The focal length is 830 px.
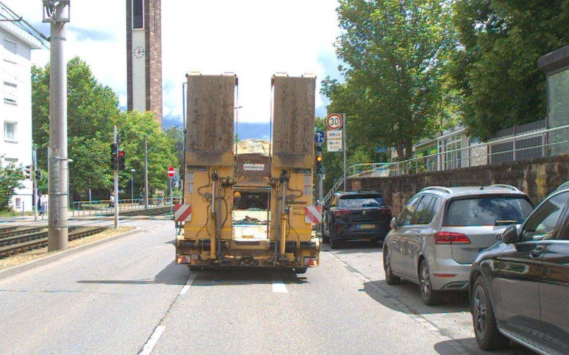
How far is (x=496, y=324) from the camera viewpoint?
808 centimetres

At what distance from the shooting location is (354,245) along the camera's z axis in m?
24.5

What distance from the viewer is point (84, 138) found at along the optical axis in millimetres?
71734

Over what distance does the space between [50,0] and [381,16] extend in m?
15.2

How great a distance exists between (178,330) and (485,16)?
66.7 ft

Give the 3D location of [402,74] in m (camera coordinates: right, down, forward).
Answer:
(4.74, -3.96, 33.57)

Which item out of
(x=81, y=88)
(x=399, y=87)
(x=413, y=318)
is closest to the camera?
(x=413, y=318)

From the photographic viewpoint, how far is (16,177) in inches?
2088

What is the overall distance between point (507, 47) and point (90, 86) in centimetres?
5532

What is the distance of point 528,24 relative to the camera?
2443 centimetres

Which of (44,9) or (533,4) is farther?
(533,4)

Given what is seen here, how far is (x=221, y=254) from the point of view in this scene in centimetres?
1424

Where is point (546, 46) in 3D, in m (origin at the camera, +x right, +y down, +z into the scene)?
(7.58, -3.61, 24.30)

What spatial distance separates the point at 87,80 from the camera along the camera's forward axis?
7390 centimetres

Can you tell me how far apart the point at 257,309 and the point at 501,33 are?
18595mm

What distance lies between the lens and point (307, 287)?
13.8 metres

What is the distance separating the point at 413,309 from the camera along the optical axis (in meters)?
11.3

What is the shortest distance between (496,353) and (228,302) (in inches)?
180

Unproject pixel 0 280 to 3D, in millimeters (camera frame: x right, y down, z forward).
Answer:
(-4819, 1673, 13881)

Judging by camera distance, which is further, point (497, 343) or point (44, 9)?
point (44, 9)

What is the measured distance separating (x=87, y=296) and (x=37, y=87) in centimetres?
6569

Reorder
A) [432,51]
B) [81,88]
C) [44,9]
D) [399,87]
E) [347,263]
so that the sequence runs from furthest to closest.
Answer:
[81,88] → [432,51] → [399,87] → [44,9] → [347,263]

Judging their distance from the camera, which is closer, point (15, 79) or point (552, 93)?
point (552, 93)
